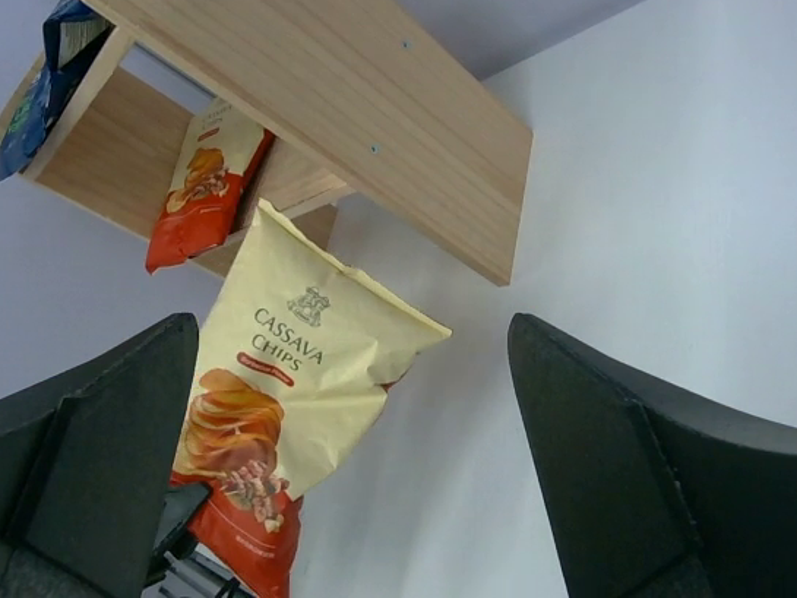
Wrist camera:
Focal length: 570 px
sideways offset of the bag near (307, 342) from fingertips: Left by 0.035 m
forward gripper travel left to the bag near (307, 342): 0.152 m
